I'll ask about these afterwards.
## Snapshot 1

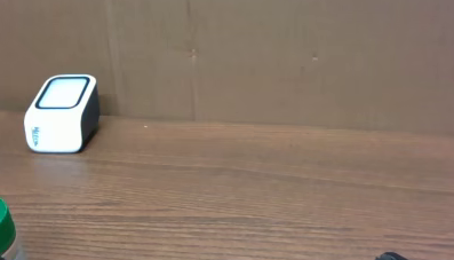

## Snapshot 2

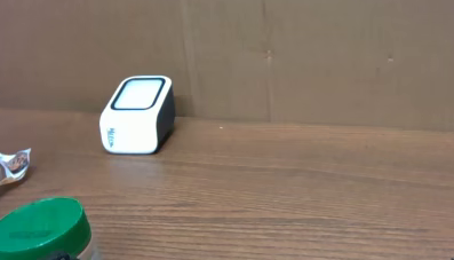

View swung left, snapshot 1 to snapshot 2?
Yes

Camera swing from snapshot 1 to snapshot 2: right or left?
Left

